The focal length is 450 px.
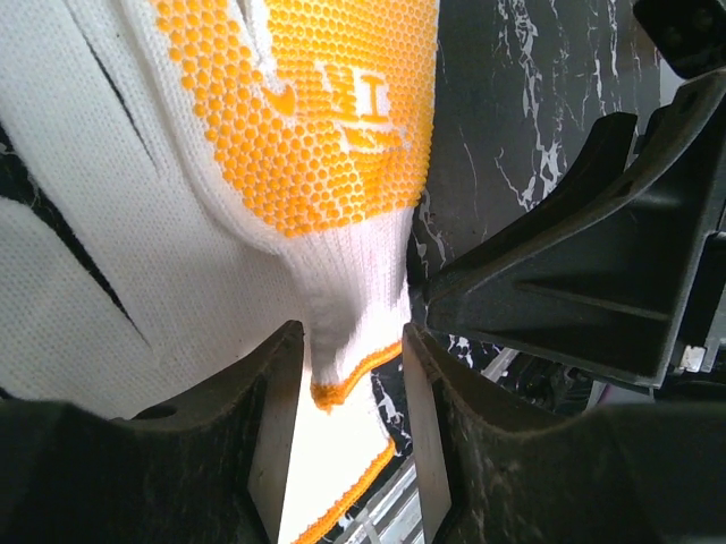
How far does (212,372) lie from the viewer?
0.15 m

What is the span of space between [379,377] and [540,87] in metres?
0.21

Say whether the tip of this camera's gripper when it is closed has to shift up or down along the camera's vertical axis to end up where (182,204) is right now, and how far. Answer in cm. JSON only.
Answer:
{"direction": "up", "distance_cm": 4.0}

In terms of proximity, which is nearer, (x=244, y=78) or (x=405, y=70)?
(x=244, y=78)

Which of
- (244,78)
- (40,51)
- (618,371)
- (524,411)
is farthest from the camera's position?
(618,371)

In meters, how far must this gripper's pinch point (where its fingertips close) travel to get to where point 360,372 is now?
0.03

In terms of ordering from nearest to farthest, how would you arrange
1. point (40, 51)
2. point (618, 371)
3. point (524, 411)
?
1. point (524, 411)
2. point (40, 51)
3. point (618, 371)

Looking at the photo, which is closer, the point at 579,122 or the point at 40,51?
the point at 40,51

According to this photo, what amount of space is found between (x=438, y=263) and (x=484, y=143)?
2.92 inches

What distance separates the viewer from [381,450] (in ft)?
0.67

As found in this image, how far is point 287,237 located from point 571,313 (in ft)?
0.34

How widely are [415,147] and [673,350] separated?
124 millimetres

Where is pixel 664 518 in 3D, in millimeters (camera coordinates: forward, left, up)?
(29, -20, -16)

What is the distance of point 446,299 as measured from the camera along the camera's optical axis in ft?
0.55

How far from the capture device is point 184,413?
7.4cm

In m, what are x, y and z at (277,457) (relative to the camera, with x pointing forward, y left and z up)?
(0.101, 0.018, -0.041)

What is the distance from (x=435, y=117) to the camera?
8.45 inches

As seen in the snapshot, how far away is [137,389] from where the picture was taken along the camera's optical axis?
0.13 m

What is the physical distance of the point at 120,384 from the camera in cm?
13.0

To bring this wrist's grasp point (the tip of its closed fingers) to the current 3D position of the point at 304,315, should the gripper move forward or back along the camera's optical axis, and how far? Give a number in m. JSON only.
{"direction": "forward", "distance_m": 0.020}

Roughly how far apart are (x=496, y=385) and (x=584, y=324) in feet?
0.29

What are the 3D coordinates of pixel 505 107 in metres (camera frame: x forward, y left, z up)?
(0.255, -0.087, 0.098)

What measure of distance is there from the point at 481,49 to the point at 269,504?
23.4 centimetres

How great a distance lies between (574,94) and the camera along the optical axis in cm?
31.2

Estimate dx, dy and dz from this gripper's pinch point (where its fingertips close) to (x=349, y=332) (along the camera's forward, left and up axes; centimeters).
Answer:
(1.5, 0.1, -0.2)

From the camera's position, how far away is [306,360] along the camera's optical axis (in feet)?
0.55

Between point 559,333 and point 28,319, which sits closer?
point 28,319
